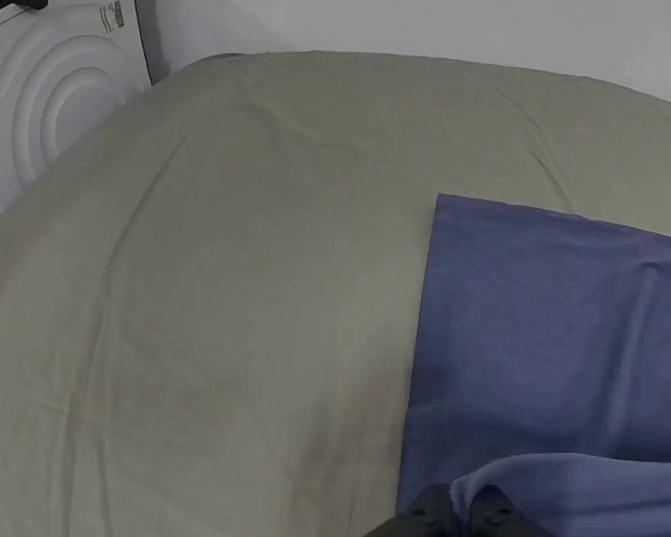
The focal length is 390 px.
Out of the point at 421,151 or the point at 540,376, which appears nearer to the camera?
the point at 540,376

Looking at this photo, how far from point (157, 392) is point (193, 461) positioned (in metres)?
0.06

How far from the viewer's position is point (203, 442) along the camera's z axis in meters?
0.21

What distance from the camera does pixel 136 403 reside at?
0.24 m

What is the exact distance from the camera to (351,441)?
0.644 feet

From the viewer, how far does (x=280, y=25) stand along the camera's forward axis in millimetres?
915

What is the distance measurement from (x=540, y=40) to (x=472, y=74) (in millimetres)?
290

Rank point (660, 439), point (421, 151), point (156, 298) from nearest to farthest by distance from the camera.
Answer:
point (660, 439) < point (156, 298) < point (421, 151)

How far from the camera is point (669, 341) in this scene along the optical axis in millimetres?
193

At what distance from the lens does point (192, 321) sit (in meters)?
0.28

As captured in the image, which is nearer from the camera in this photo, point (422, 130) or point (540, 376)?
point (540, 376)

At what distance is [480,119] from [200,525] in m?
0.51

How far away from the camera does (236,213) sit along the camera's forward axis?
362mm

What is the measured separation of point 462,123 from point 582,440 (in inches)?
16.10

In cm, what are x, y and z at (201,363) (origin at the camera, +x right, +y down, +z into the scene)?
(-9.1, 5.8, 25.0)

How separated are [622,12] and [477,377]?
931mm

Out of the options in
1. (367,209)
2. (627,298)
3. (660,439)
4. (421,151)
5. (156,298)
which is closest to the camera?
(660,439)

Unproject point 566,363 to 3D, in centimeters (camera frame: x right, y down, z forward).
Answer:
(13.8, 5.7, 20.1)

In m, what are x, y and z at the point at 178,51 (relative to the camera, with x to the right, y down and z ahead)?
(-0.509, -0.638, 1.038)

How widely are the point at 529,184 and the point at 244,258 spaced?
10.66 inches

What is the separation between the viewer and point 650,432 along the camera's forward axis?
0.510ft

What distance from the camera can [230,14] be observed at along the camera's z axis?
0.93 metres
